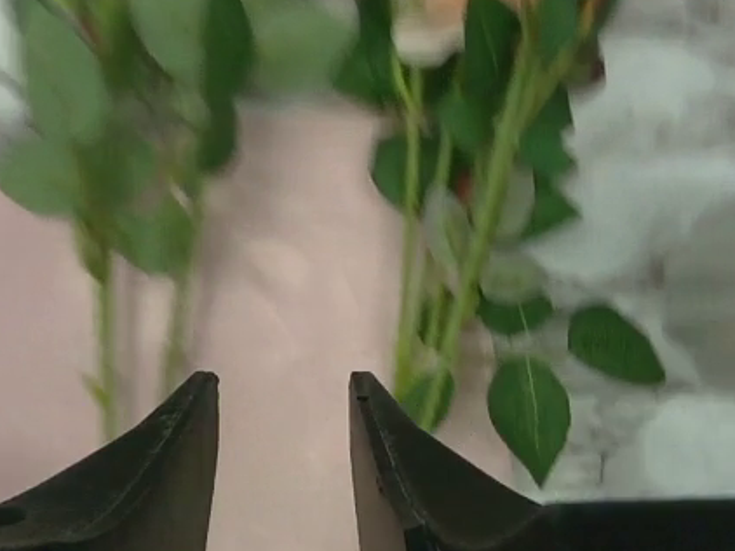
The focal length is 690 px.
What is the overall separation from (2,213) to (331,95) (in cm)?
15.7

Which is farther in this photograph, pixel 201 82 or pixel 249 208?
pixel 249 208

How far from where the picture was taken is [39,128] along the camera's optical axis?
257mm

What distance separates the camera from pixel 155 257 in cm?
26.9

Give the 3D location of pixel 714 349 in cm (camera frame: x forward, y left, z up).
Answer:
(24.2, -11.8, -2.5)

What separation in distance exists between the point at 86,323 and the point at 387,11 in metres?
0.180

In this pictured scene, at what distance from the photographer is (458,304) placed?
255 mm

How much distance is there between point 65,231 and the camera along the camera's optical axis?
0.294 m

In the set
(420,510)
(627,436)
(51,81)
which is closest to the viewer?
(420,510)

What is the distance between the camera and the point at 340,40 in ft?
0.866

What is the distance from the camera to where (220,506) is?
281 mm

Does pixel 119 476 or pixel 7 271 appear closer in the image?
pixel 119 476

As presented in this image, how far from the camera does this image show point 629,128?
0.939 feet

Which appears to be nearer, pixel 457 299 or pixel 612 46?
pixel 457 299

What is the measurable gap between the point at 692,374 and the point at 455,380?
9.2cm

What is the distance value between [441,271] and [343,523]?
11.1cm

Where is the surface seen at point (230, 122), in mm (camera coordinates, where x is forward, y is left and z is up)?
(268, 54, 60)

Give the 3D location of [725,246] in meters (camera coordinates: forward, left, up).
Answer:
(0.235, -0.117, 0.009)

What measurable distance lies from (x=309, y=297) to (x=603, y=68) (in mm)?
151

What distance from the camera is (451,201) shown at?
261mm

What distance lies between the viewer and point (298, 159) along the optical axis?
0.956 ft

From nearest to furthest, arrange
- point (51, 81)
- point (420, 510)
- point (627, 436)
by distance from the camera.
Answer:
point (420, 510), point (51, 81), point (627, 436)

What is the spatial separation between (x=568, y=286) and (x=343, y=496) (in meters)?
0.125
